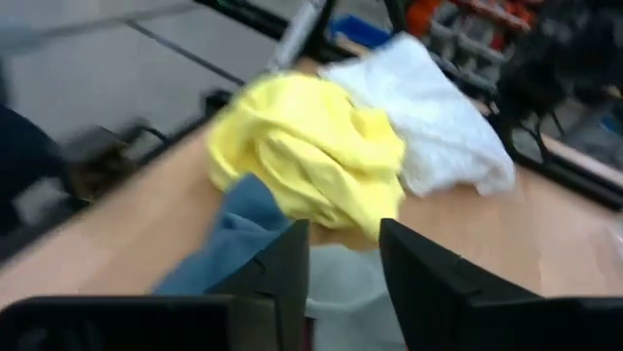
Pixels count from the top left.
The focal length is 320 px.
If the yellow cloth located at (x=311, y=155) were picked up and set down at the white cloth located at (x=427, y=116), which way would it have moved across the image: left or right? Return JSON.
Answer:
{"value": "right"}
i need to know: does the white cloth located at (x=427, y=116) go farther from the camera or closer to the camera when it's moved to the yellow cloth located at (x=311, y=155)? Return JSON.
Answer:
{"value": "closer"}
